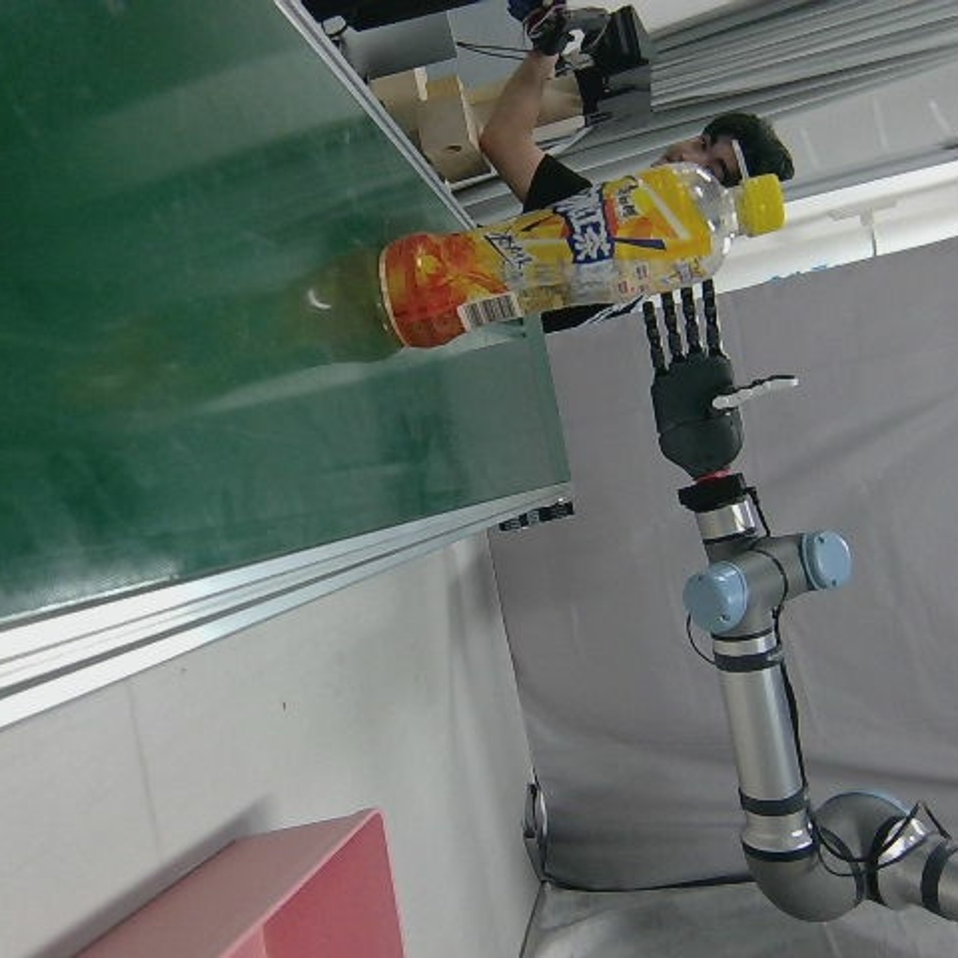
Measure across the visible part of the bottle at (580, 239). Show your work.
Actual size ~ 6.1 cm
Opposite edges: (569, 199), (598, 303)
Apparent size = sqrt((598 - 569)**2 + (303 - 199)**2) = 108 px
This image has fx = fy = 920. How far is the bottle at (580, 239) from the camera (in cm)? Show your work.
Depth = focal length * actual size / apparent size = 920 * 6.1 / 108 = 52.0 cm
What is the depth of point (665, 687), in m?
1.586
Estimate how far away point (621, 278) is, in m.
0.525
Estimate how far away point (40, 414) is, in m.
0.197
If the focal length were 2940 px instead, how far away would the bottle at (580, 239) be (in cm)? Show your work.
Depth = focal length * actual size / apparent size = 2940 * 6.1 / 108 = 166.1 cm
